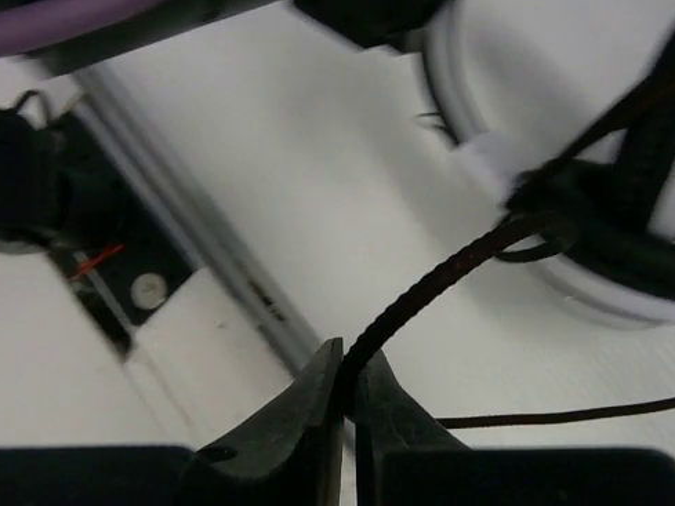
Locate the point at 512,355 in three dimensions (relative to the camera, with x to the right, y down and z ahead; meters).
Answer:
(0.117, 0.068, 0.354)

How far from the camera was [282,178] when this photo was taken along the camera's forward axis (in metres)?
0.426

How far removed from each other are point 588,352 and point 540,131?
0.150m

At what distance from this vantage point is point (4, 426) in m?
0.497

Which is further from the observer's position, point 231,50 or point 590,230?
point 231,50

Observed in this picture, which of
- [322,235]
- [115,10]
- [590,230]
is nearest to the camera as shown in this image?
[115,10]

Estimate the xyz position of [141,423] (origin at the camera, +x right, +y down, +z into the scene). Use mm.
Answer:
(-159, 140, 446)

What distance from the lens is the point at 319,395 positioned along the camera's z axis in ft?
0.326

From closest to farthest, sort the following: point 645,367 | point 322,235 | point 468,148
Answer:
point 468,148 < point 645,367 < point 322,235

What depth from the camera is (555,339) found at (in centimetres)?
34.6

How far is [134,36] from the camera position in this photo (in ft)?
0.515

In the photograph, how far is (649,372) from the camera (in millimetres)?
324

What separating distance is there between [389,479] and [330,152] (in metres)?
0.392

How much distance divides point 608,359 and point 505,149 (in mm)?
160

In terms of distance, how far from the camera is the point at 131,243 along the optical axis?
1.516ft

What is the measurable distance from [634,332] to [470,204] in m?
0.134

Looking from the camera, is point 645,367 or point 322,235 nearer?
point 645,367

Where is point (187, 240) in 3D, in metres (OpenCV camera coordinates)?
(-0.121, -0.009, 0.448)

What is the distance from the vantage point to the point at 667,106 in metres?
0.200

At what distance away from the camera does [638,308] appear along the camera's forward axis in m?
0.229

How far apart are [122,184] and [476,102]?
296mm

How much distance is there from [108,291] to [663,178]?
1.365 ft

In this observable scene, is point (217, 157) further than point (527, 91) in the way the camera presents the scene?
Yes
